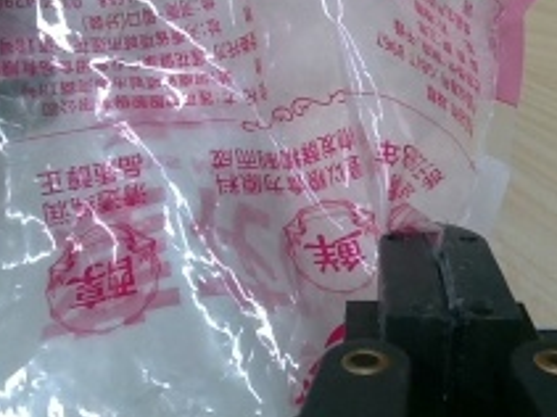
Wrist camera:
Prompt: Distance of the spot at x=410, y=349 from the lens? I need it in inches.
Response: About 3.1 inches

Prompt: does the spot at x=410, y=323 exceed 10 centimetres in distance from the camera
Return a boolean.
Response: False

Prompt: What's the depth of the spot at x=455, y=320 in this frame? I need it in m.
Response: About 0.079 metres

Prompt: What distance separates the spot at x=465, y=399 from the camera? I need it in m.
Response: About 0.077 metres

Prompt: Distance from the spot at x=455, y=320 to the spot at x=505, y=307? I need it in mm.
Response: About 8 millimetres

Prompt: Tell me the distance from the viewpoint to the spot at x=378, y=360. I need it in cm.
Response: About 7.3 centimetres

